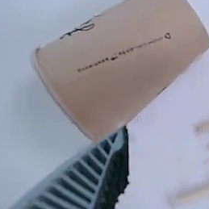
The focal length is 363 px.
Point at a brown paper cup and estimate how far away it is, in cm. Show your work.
Pixel: (122, 55)
Edges: (56, 101), (199, 17)
Size in the image = √((199 − 56)² + (101 − 17)²) = 166 px
Physical size ≈ 8.6 cm
Distance from the camera = focal length × physical size ÷ size in the image = 363 × 8.6 ÷ 166 = 18.8 cm
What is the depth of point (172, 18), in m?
0.190
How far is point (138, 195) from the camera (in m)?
0.244
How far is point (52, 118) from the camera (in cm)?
25.7
